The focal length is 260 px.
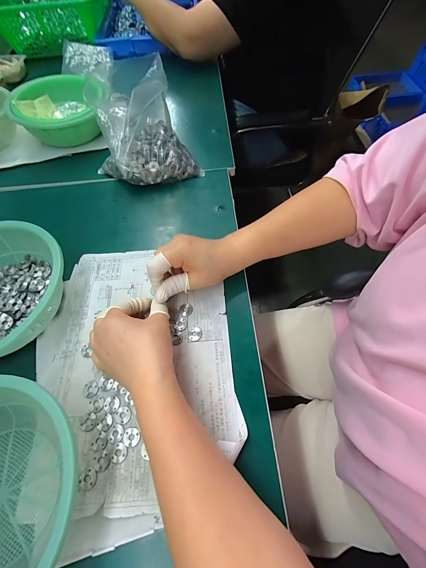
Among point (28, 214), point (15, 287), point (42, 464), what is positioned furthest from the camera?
point (28, 214)

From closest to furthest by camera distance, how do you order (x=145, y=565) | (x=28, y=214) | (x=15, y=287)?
(x=145, y=565) → (x=15, y=287) → (x=28, y=214)

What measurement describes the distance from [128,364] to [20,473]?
0.157m

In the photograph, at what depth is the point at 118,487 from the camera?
24.0 cm

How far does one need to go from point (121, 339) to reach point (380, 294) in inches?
10.36

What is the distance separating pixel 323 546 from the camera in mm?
416

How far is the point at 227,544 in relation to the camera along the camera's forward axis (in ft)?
0.535

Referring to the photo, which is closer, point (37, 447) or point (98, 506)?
point (98, 506)

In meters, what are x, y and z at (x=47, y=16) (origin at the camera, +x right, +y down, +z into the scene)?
(-0.418, -0.673, 0.647)

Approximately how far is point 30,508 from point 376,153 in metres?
0.510

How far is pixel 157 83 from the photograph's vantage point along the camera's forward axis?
0.390 metres

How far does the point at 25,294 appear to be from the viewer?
0.331 metres

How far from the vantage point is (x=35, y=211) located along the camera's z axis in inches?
16.50

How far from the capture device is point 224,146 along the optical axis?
19.61 inches

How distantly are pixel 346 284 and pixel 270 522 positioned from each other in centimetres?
41.9

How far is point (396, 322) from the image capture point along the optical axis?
9.28 inches

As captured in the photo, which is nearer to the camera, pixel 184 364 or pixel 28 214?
pixel 184 364

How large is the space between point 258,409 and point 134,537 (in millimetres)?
151

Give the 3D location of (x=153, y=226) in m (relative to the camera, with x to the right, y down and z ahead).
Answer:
(-0.093, -0.091, 0.404)

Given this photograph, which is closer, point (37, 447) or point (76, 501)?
point (76, 501)

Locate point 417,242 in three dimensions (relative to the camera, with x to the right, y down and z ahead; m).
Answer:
(0.180, -0.036, 0.225)

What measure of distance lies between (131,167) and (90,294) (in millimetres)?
226

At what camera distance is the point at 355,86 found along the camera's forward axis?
151.6cm
